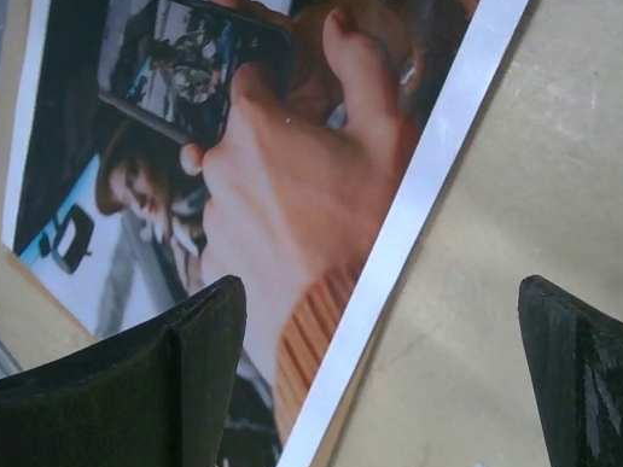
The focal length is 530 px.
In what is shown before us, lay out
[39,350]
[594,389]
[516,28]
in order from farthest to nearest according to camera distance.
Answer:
[39,350] → [516,28] → [594,389]

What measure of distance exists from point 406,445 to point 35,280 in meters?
0.305

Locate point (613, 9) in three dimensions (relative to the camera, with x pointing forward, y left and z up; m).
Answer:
(0.153, -0.095, 0.071)

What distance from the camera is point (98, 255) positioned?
1.149ft

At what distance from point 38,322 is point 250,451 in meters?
0.221

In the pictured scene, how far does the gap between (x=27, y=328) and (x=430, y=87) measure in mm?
377

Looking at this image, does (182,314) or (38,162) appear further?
(38,162)

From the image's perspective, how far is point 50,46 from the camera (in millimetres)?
351

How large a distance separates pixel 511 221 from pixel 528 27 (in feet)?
0.223

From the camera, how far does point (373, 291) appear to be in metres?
0.224

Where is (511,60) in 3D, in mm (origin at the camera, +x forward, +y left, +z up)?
(175, -70, 61)

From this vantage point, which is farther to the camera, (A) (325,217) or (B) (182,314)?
(A) (325,217)

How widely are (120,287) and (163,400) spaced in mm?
257

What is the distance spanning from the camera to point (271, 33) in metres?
0.238

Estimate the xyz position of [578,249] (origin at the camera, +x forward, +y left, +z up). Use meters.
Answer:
(0.170, -0.093, -0.005)

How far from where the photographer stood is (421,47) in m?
0.193

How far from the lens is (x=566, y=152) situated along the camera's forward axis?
0.552 feet

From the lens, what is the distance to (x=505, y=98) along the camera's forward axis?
179 mm

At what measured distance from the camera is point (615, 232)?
0.162 m

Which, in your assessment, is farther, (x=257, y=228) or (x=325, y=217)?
(x=257, y=228)

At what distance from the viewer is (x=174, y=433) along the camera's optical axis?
10.3cm

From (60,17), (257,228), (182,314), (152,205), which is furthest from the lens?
(60,17)

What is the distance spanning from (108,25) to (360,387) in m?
0.242
